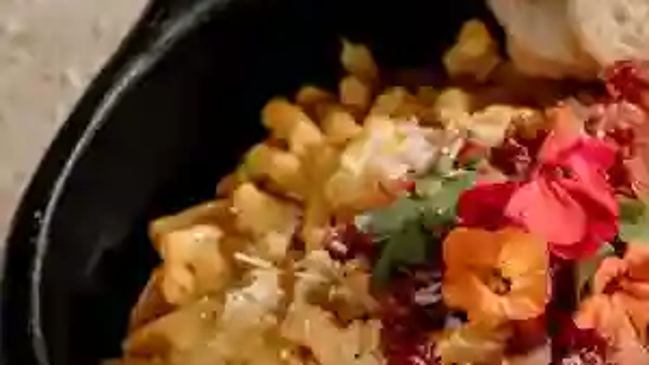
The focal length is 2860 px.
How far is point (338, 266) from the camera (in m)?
0.505
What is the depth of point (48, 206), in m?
0.531
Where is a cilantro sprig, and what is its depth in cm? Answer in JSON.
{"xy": [414, 223], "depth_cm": 49.7}
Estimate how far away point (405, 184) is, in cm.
52.0
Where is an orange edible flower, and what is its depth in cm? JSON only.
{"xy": [494, 275], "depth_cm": 47.6}
